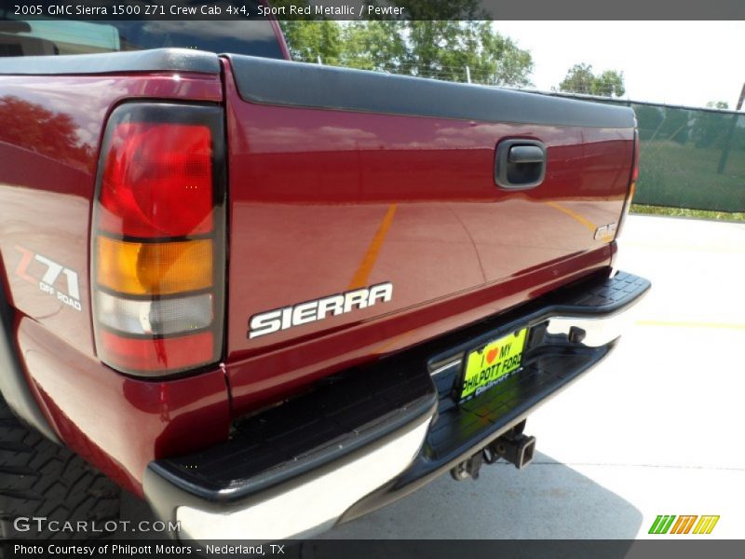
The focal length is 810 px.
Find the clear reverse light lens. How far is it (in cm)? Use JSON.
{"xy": [155, 314], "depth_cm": 154.2}
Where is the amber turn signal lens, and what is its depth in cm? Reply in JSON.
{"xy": [155, 266], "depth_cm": 151.2}
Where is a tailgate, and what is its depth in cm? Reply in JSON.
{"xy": [397, 212], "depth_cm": 182.1}
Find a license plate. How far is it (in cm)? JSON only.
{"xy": [493, 363], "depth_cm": 224.9}
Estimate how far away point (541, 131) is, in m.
2.147
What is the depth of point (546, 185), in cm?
221.6
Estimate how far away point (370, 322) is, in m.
1.892
